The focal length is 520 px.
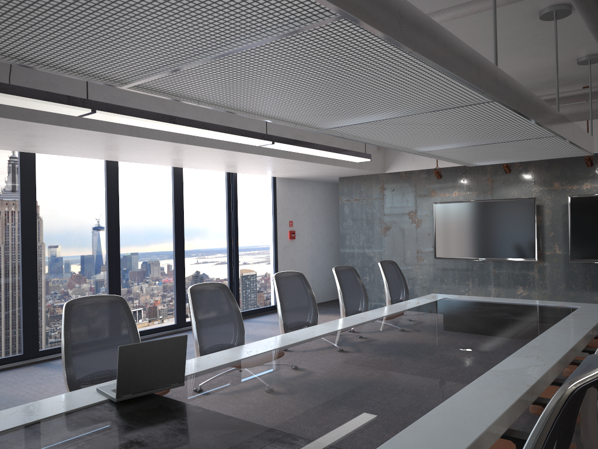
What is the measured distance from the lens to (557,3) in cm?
421

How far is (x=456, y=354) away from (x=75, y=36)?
9.01 feet

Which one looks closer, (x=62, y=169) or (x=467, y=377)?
(x=467, y=377)

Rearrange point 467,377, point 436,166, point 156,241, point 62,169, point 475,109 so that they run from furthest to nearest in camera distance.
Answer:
point 436,166 > point 156,241 > point 62,169 > point 475,109 > point 467,377

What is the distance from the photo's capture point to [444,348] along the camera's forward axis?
347cm

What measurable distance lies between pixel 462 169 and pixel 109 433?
7.48 m

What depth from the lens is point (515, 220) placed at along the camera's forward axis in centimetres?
788

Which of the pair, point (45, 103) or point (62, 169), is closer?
point (45, 103)

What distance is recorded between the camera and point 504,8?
14.1 ft

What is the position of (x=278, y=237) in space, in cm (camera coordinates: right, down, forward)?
(-39, 25, 990)

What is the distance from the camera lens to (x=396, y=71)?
8.17ft

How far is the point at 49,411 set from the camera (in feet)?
7.86

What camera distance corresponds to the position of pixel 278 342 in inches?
147

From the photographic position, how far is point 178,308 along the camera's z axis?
8.09m

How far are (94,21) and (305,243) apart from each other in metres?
8.83

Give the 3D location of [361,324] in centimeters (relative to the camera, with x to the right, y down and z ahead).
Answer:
(53, 84, 439)

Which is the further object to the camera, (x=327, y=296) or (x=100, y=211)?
(x=327, y=296)

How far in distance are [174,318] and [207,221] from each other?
1.67 metres

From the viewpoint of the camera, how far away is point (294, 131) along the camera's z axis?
7.36m

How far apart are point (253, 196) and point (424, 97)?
6.61 m

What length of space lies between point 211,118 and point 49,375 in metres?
3.43

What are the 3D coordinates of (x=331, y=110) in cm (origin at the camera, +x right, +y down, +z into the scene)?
(21, -72, 330)

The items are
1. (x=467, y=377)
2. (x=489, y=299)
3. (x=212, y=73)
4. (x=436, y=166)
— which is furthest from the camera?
(x=436, y=166)
